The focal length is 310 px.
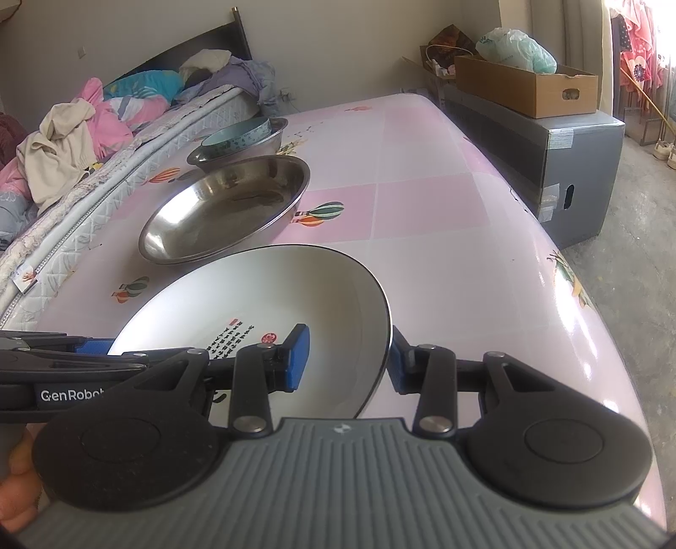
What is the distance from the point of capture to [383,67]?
5.409 feet

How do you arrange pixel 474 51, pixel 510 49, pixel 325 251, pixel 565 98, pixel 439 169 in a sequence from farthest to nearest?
pixel 474 51 > pixel 510 49 > pixel 565 98 > pixel 439 169 > pixel 325 251

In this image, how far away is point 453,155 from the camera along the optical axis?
0.349m

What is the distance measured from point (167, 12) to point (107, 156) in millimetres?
1416

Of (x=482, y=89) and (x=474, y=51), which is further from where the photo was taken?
(x=474, y=51)

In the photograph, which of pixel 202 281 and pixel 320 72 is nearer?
pixel 202 281

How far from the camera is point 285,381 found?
93 millimetres

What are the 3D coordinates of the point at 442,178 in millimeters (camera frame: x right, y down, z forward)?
(104, -82, 312)

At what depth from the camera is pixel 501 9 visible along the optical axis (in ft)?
2.968

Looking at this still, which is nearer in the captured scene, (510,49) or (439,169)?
(439,169)

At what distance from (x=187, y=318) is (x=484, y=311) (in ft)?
0.629

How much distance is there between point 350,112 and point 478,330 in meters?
0.527

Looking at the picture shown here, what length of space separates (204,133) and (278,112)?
3.877ft

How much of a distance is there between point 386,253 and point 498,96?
2.461ft

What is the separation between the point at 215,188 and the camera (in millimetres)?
372

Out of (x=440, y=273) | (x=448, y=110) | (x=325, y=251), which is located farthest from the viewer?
(x=448, y=110)

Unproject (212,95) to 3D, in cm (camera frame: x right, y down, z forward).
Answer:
(-60.4, -75.5, 125.1)

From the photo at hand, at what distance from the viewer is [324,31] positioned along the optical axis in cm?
152.8

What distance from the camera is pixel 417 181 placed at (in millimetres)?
318

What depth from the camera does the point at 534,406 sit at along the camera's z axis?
5.5cm

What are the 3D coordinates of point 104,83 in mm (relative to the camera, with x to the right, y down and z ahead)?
(-1850, -1355, 1655)

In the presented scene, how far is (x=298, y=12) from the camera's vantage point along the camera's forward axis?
1.451 meters

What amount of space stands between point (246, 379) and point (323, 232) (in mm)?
216
